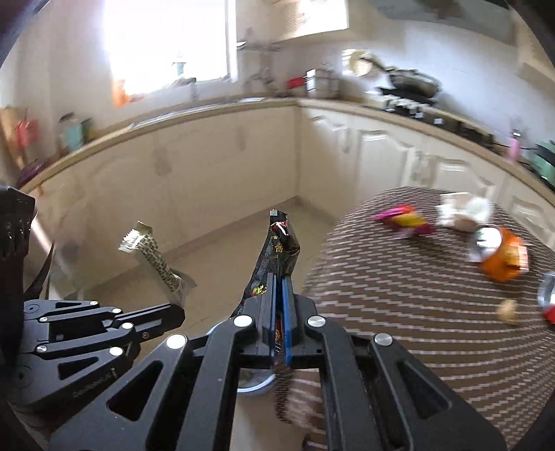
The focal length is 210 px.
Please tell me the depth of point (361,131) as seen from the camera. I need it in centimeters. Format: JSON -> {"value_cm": 94.1}
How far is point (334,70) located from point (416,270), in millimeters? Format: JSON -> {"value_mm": 1645}
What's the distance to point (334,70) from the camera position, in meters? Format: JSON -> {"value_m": 1.256}
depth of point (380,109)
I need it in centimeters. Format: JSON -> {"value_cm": 87.4}
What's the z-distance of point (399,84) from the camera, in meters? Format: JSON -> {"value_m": 0.796}
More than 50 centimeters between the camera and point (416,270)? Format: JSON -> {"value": false}
